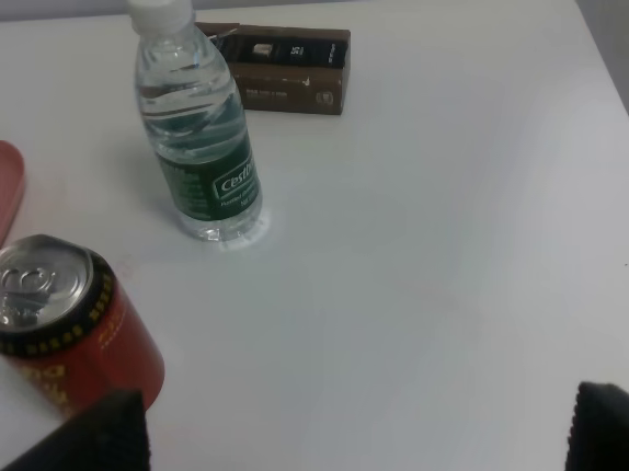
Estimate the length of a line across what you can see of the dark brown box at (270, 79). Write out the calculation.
Physical span ~ 6.9 cm
Edge pixels: (269, 109), (274, 27)
Span in pixels = sqrt((274 - 269)**2 + (109 - 27)**2) = 82 px
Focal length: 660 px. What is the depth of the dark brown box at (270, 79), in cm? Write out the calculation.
Distance = focal length * physical span / span in pixels = 660 * 6.9 / 82 = 55.5 cm
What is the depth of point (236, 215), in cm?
44.5
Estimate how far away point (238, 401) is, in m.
0.393
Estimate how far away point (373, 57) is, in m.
0.588
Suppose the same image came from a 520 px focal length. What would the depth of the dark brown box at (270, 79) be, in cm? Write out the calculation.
Distance = focal length * physical span / span in pixels = 520 * 6.9 / 82 = 43.8 cm
